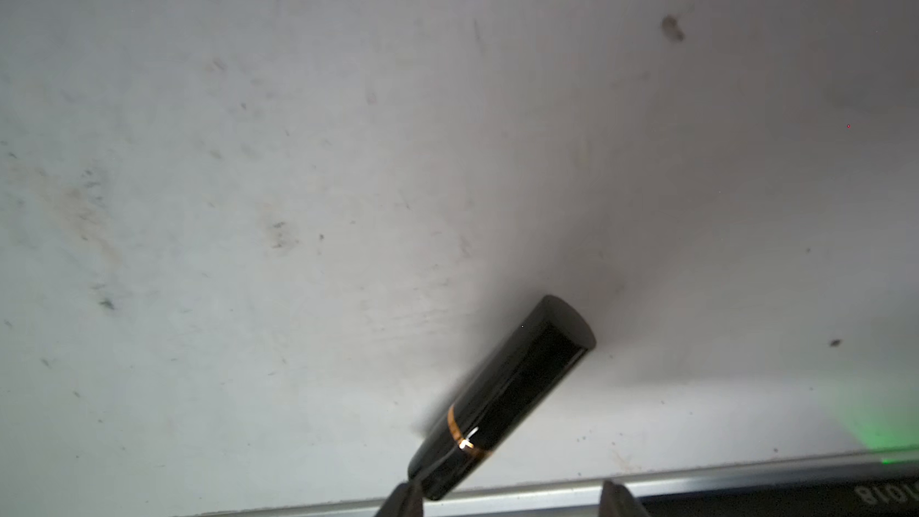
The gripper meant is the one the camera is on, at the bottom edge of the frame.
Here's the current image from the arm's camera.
Q: How far forward until the jaws are level with the loose lipstick near (x=502, y=395)?
A: About 2.1 cm
Q: To line the hand up with the loose lipstick near (x=502, y=395), how far left or right, and how far up or down?
A: 0.1 cm left, 1.5 cm up
